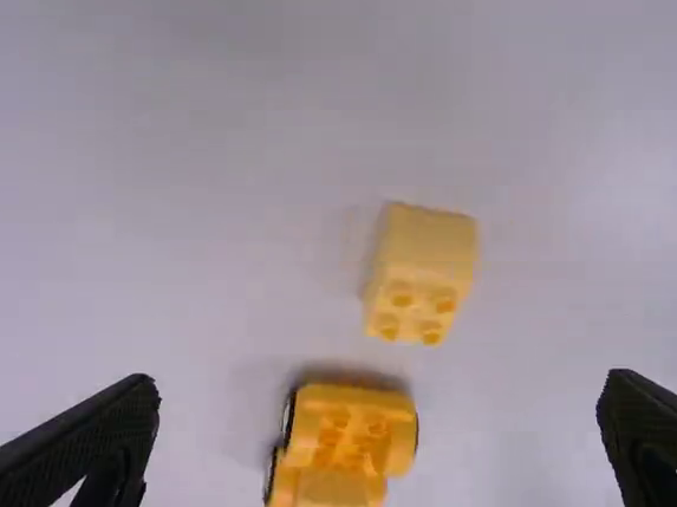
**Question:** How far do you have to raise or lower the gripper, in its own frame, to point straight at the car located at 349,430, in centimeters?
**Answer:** 9cm down

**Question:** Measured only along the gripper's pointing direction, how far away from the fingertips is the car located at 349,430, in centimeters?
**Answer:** 7cm

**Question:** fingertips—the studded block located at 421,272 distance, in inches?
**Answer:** 3in

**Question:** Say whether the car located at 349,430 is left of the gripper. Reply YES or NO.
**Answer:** YES

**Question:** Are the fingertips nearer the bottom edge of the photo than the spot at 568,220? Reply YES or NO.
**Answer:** YES

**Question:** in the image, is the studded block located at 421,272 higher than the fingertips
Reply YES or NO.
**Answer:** YES

